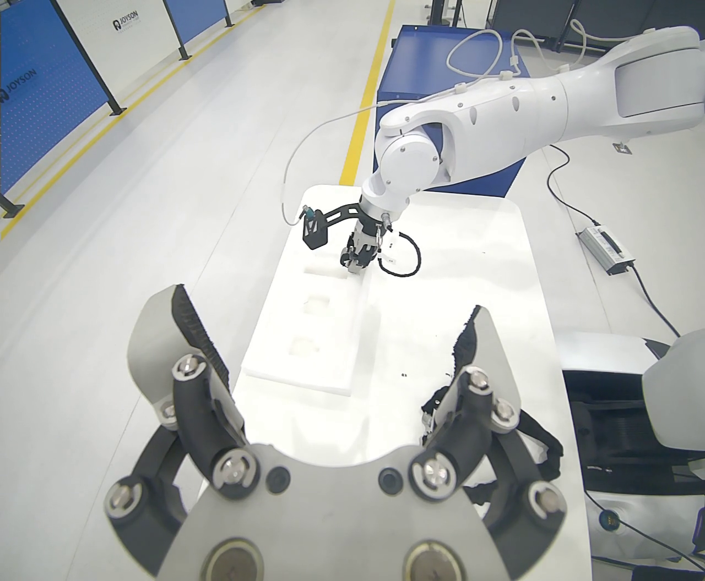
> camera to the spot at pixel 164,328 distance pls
About 85 millimetres.
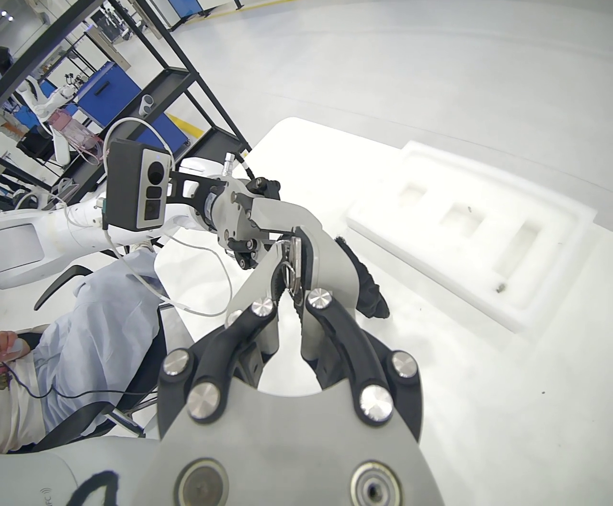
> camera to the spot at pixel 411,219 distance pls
About 390 millimetres.
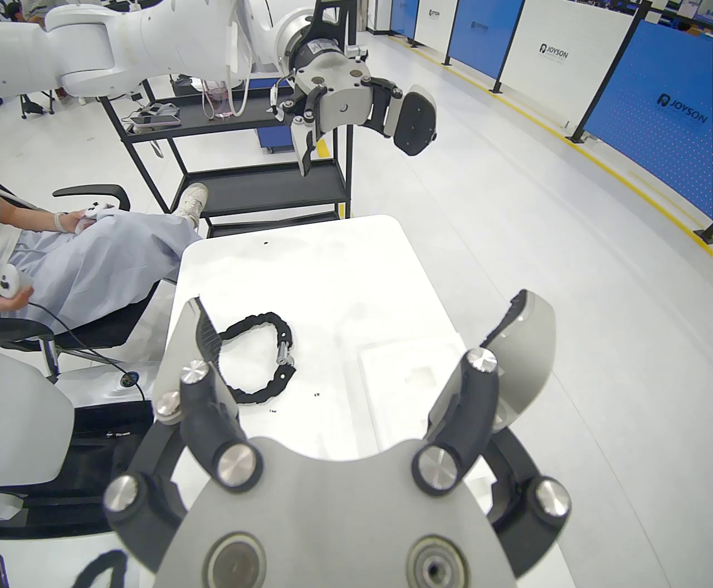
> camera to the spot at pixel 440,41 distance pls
About 3990 millimetres.
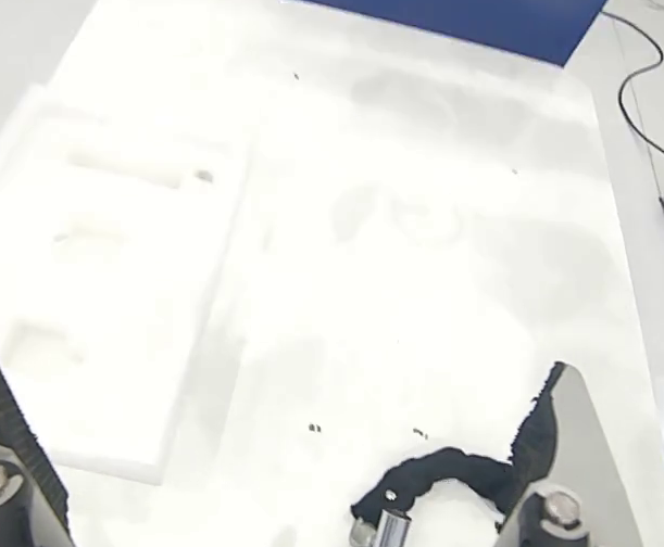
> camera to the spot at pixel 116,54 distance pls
About 552 millimetres.
